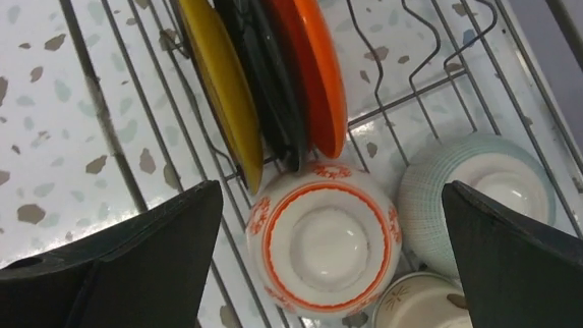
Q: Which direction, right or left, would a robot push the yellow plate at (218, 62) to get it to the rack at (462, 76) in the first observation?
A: right
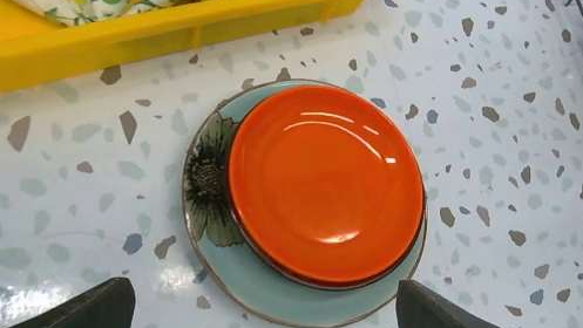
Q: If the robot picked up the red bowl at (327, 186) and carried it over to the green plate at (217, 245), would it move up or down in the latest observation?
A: down
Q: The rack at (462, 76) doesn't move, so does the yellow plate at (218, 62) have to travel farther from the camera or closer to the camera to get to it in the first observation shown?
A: farther
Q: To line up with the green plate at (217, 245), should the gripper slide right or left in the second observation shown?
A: left
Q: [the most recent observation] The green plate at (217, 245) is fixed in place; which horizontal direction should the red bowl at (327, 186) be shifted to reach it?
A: left
